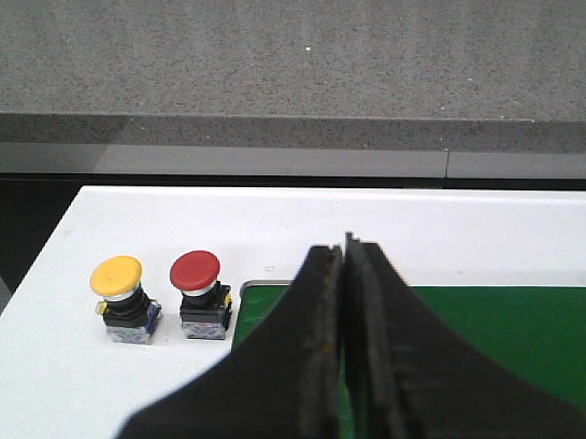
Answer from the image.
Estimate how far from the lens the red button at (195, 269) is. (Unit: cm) It's about 41.6 centimeters away.
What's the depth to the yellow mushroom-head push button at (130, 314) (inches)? That's 16.9 inches.
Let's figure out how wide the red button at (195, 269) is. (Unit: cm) I'd put it at 3.8 centimeters.
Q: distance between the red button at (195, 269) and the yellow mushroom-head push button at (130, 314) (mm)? About 68 millimeters, straight-line.
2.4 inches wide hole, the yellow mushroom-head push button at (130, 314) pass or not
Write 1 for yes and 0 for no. 1
